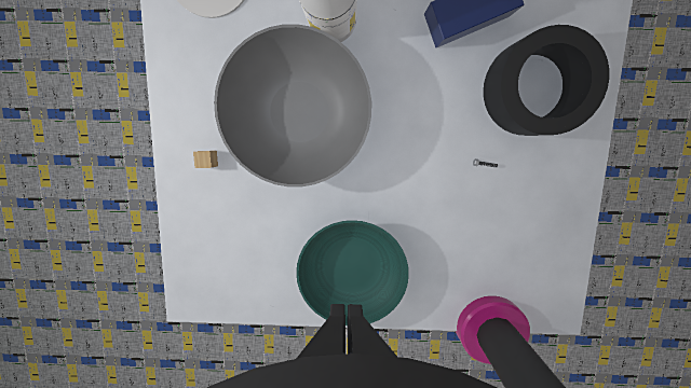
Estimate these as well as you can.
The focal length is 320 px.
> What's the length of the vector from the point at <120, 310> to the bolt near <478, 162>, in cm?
151.6
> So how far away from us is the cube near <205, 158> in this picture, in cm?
39.1
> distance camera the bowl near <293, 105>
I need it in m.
0.393
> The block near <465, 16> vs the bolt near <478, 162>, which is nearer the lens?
block
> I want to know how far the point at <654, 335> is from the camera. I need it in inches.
50.2
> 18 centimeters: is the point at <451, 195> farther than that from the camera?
Yep.
